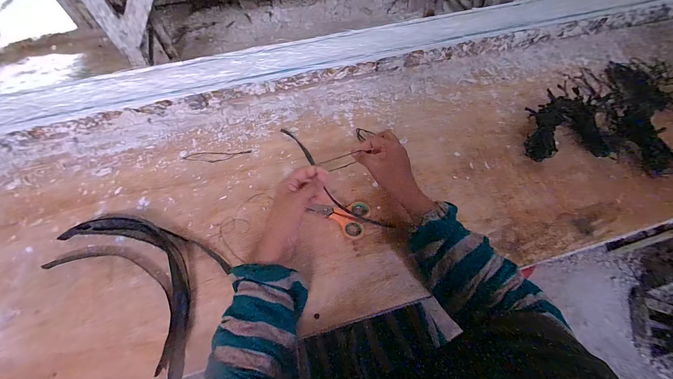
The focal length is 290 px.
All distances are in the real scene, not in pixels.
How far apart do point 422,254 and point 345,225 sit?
127 millimetres

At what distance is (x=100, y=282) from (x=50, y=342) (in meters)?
0.087

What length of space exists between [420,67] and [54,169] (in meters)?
0.776

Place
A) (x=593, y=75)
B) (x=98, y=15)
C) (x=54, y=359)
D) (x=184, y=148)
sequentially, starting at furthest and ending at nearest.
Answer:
(x=98, y=15), (x=593, y=75), (x=184, y=148), (x=54, y=359)

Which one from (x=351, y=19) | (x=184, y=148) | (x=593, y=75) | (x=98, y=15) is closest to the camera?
(x=184, y=148)

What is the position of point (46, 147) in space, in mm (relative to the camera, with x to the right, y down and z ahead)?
(-565, -82, 558)

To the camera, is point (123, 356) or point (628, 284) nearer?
point (123, 356)

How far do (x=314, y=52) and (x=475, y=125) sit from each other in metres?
0.368

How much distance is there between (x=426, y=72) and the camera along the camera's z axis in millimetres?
660

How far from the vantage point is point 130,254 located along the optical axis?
0.450 metres

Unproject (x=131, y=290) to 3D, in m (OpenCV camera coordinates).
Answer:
(-0.300, 0.148, 0.420)

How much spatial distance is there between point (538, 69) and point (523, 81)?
0.068 meters

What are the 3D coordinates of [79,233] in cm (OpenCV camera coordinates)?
(-41.7, 7.1, 46.6)

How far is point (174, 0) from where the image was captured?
1838 mm

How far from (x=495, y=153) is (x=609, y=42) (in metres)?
0.497

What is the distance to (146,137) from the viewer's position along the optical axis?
0.571 meters

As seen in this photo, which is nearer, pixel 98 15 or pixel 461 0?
pixel 98 15

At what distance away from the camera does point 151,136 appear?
0.572 m

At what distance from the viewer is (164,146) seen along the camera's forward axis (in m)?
0.564

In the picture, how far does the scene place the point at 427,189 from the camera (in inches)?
20.01

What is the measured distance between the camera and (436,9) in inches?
82.18

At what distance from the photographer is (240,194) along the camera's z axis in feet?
1.663

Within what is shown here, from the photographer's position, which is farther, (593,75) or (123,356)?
(593,75)
